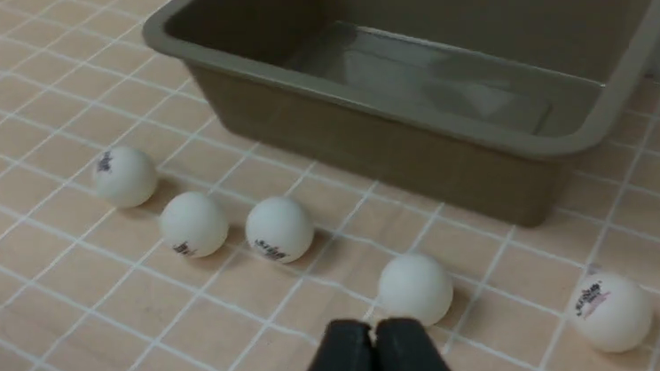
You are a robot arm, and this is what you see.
1. State how much farther from the camera pixel x=523, y=89 is than pixel x=608, y=181.
(A) 84 mm
(B) 41 mm
(C) 20 mm
(A) 84 mm
2. i need the depth for pixel x=615, y=186
(A) 2363 mm
(B) 5071 mm
(C) 513 mm
(D) 1101 mm
(C) 513 mm
3. Quick check: how far is pixel x=608, y=181 from pixel x=523, y=89?
(A) 180 mm
(B) 281 mm
(C) 115 mm
(D) 73 mm
(C) 115 mm
4. Looking at this photo, what's the depth of pixel x=570, y=320?
(A) 437 mm
(B) 275 mm
(C) 694 mm
(D) 1103 mm
(A) 437 mm
5. what is distance of pixel x=555, y=145 to the camera
(A) 639 mm
(B) 409 mm
(B) 409 mm
6. Estimate the camera's range to pixel x=216, y=296.
(A) 475 mm
(B) 229 mm
(C) 54 mm
(D) 111 mm
(A) 475 mm
